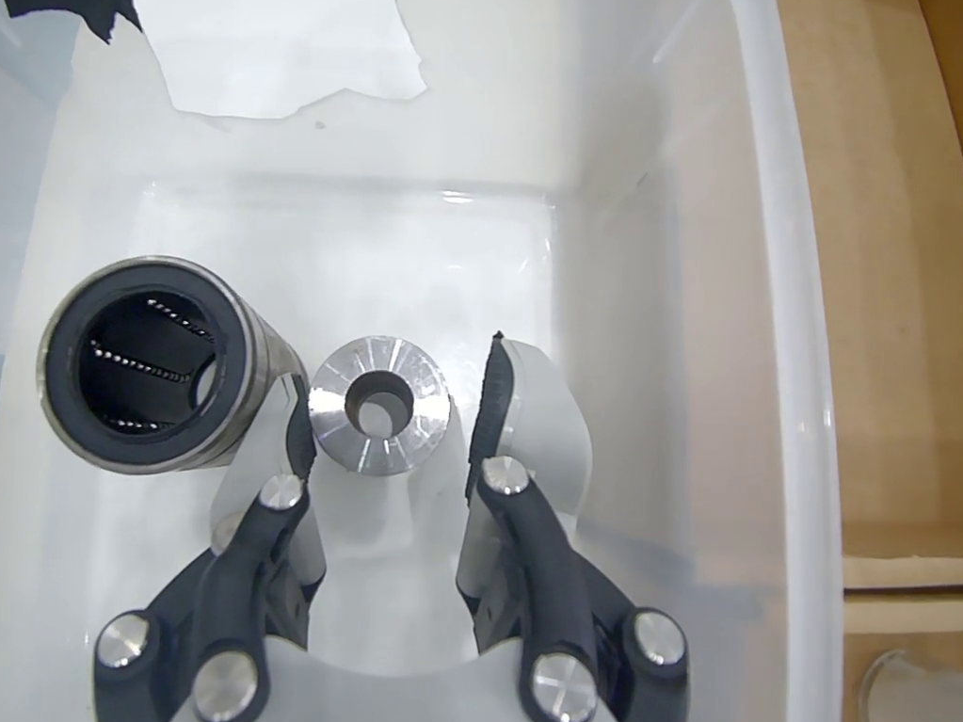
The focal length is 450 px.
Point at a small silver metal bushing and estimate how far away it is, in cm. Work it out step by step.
Location: (404, 437)
Edge pixels: (329, 456), (429, 356)
Size in the image = √((429 - 329)² + (456 - 356)²) = 141 px
True size ≈ 3.8 cm
Distance = focal length · true size / size in the image = 450 · 3.8 / 141 = 12.1 cm
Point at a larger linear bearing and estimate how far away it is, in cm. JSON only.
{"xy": [145, 362], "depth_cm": 12.5}
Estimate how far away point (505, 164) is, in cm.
17.2
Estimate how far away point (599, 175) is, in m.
0.16
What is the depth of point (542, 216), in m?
0.19
